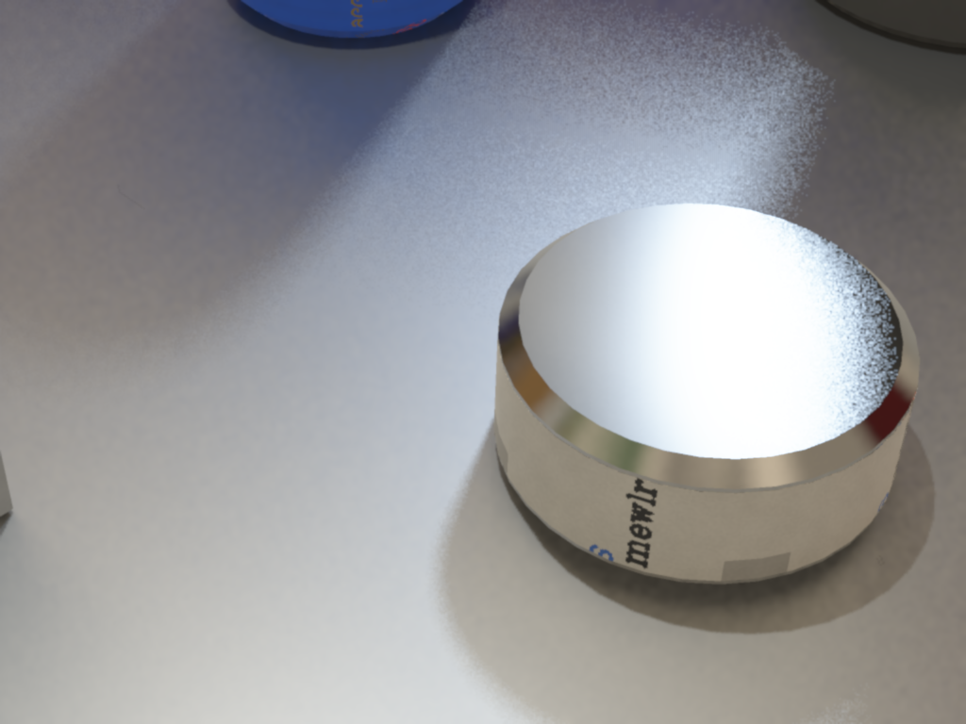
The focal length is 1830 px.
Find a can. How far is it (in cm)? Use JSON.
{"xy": [702, 392], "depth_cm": 35.2}
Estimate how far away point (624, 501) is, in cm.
34.7
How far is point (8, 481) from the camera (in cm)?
37.8
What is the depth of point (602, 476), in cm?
34.6
